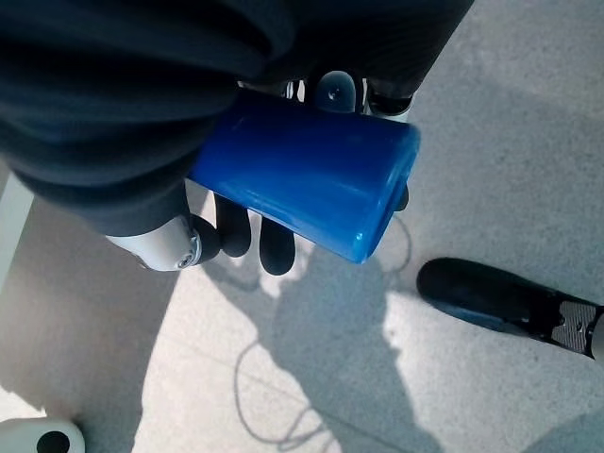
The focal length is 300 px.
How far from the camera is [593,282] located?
35.2 centimetres

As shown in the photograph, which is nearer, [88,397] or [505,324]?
[505,324]

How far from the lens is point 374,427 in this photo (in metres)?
0.39

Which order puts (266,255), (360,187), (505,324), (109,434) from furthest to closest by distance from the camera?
(109,434), (505,324), (266,255), (360,187)

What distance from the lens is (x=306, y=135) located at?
82 mm

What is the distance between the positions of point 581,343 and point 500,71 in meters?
0.34

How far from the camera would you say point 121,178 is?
56 mm

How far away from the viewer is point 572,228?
361mm

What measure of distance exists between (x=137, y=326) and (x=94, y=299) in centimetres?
9.1

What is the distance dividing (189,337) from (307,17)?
0.46 meters

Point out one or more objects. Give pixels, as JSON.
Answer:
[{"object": "blue grip", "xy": [302, 179]}, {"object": "dark shoe", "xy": [500, 297]}]

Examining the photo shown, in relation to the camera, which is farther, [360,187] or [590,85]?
[590,85]

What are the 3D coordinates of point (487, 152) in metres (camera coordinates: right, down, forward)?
(0.259, -0.115, 0.387)

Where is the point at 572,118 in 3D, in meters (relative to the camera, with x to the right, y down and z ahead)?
(0.356, -0.154, 0.368)

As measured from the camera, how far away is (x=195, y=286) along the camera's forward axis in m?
0.45

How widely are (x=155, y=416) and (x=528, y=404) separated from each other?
0.51 meters

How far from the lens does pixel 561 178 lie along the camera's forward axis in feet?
1.20

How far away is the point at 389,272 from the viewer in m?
0.40
